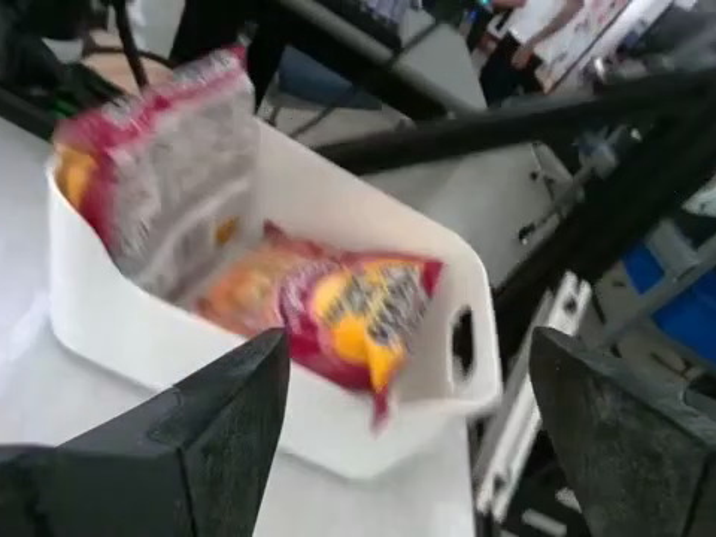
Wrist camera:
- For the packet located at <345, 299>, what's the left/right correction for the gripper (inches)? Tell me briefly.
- 0.8 in to the left or so.
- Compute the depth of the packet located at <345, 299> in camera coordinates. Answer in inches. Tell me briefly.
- Somewhere near 9.1 in.
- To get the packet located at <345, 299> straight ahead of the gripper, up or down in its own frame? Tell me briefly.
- Move the gripper down.
